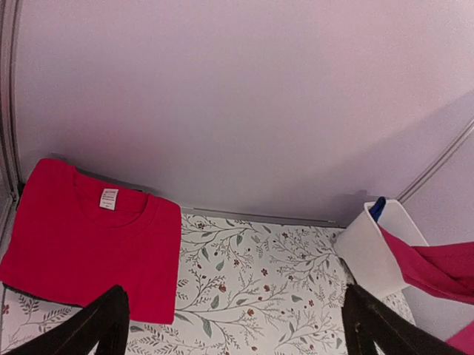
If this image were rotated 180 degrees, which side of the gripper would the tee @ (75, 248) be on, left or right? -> Right
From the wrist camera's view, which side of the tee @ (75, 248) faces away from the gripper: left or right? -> Left
